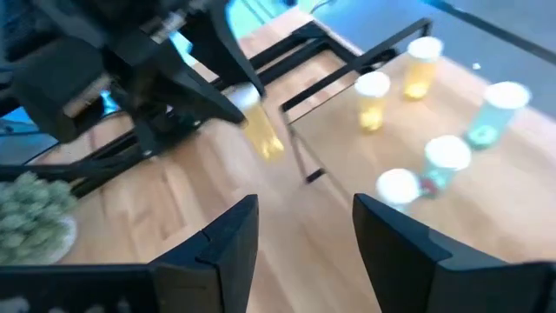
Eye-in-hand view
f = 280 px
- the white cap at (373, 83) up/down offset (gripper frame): up by 29 mm
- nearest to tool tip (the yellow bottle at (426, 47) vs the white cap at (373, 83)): white cap
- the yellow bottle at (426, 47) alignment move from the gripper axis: right by 121 mm and up by 59 mm
